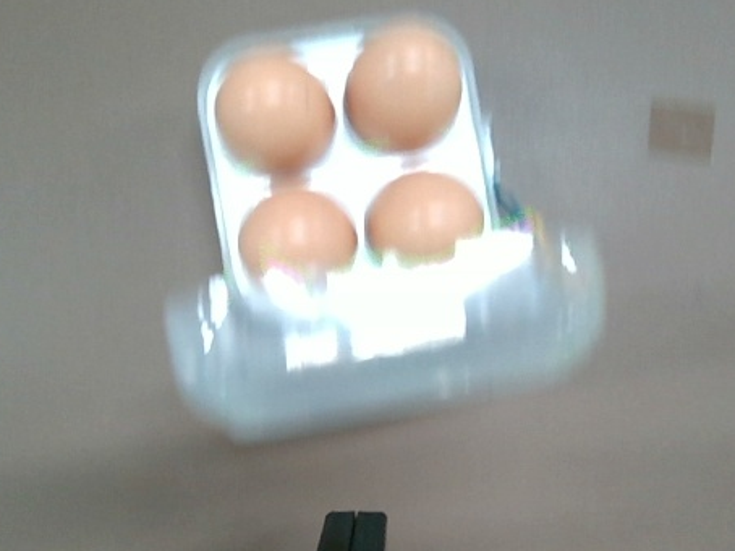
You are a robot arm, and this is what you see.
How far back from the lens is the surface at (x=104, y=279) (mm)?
259 millimeters.
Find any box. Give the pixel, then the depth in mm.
(x=340, y=127), 223 millimeters
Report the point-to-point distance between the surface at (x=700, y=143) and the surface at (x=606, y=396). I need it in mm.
118 millimeters.
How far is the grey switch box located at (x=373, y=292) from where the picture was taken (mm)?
Not visible.
